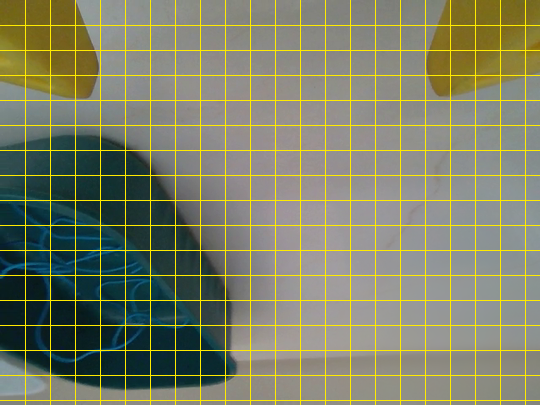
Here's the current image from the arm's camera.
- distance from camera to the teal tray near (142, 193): 179 mm
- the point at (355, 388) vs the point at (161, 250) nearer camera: the point at (161, 250)
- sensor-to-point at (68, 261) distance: 266 mm
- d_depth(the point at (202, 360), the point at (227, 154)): 111 mm
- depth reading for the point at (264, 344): 389 mm
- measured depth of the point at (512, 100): 166 mm
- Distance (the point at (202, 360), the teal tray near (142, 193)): 197 mm
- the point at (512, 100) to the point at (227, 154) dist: 152 mm
